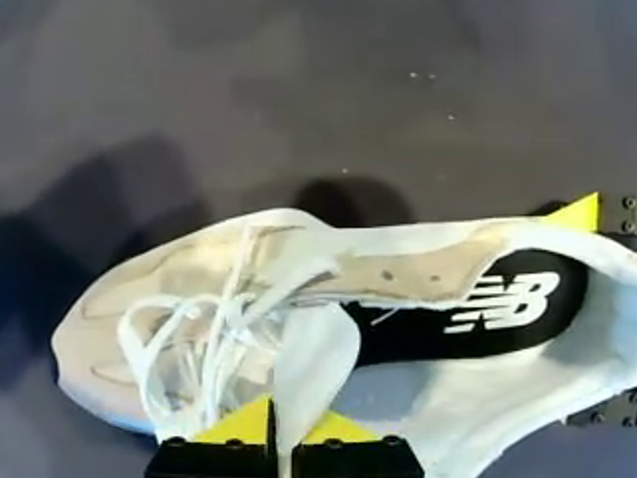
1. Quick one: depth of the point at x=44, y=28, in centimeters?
21.7
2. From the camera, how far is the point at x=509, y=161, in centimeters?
23.0
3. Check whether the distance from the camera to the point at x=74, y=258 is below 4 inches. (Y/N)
N
